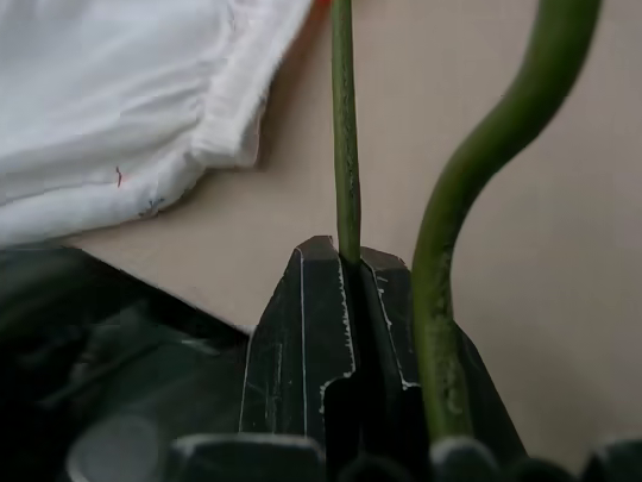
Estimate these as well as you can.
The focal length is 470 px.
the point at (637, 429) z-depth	14.7 centimetres
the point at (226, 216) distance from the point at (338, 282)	14.2 centimetres
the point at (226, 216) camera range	20.5 centimetres
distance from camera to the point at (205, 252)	20.4 centimetres
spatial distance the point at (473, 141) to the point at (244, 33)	18.4 centimetres
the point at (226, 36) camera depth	21.7 centimetres
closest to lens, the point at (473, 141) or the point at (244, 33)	the point at (473, 141)
